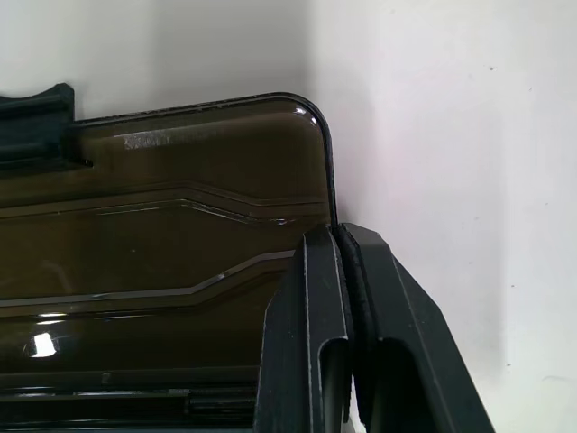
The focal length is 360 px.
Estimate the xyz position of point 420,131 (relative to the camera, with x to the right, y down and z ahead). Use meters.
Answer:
(0.040, -0.025, 0.105)

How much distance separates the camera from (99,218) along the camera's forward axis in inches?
4.39

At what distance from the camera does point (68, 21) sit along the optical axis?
0.379 ft

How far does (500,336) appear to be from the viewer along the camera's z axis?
105mm

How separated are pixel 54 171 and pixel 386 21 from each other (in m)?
0.110

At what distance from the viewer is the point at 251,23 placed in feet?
0.353

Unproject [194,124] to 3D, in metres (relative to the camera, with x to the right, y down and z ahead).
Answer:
(-0.026, -0.027, 0.103)

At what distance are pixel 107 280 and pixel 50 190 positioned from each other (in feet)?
0.109

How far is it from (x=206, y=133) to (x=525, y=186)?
9.4 centimetres

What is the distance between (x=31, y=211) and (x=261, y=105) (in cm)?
8.1

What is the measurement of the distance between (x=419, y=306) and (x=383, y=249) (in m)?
0.015

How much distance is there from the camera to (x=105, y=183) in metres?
0.109

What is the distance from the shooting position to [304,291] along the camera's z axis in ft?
0.213

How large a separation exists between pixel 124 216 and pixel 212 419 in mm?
64

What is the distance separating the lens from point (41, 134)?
10.3cm

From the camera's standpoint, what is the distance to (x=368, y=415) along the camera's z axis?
0.064 m

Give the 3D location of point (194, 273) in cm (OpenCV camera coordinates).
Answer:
(-2.7, 1.7, 10.7)

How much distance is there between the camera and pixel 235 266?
104mm
